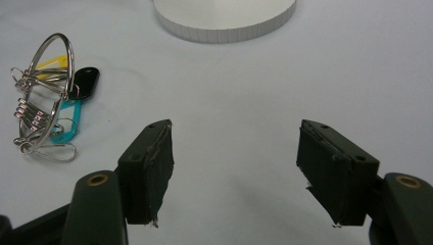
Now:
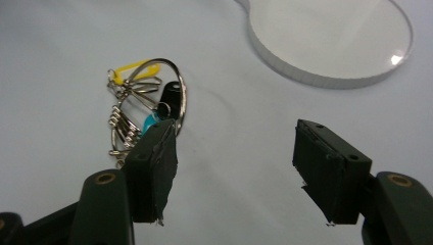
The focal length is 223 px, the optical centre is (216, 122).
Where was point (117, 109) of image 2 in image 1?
[24, 101]
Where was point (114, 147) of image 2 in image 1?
[22, 134]
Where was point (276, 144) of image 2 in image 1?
[190, 97]
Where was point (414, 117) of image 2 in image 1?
[311, 49]
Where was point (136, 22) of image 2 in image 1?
[47, 29]
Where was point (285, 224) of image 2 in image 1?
[204, 161]
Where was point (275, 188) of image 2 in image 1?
[192, 133]
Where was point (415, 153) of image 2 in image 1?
[316, 75]
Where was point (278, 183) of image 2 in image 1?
[194, 128]
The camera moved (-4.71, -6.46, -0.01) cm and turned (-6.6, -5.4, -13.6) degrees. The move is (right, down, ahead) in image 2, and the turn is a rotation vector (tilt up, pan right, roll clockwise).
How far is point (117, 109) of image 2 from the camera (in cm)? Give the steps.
Match in image 1: (24, 101)
Lens distortion: small
Corrected for the turn = (24, 101) rotated by (6.6, 5.4, 13.6) degrees = (66, 37)
Shift in y = 37 - 109 = -72 px
Pixels from centre = 37 - 122 = -85 px
Depth = (focal length × move down - pixels from centre × move ahead) / shift = (223 × (-6.46) - (-85) × (-0.01)) / (-72) = (-1440.58 - 0.85) / (-72) = -1441.43 / (-72) = 20.0 cm
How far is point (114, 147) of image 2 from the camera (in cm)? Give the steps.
Match in image 1: (22, 134)
Lens distortion: small
Corrected for the turn = (22, 134) rotated by (6.6, 5.4, 13.6) degrees = (59, 68)
Shift in y = 68 - 147 = -79 px
Pixels from centre = 68 - 122 = -54 px
Depth = (focal length × move down - pixels from centre × move ahead) / shift = (223 × (-6.46) - (-54) × (-0.01)) / (-79) = (-1440.58 - 0.54) / (-79) = -1441.12 / (-79) = 18.2 cm
